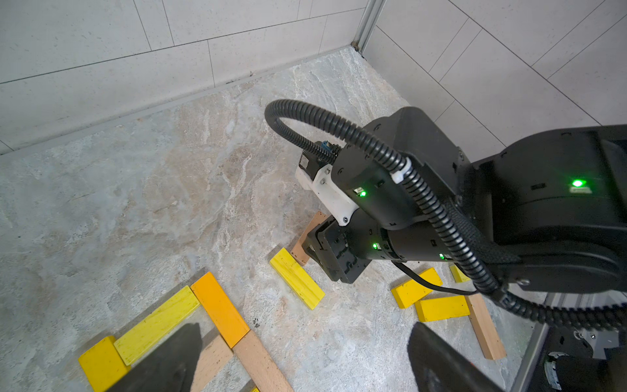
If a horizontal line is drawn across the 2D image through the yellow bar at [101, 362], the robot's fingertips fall above it.
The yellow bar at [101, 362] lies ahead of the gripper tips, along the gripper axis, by 0.08 m.
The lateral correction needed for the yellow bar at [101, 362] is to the left.
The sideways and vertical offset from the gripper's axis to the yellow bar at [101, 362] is 0.22 m to the left and 0.16 m down.
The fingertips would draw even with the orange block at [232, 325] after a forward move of 0.12 m.
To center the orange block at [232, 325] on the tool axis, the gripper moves 0.09 m to the left and 0.16 m down.
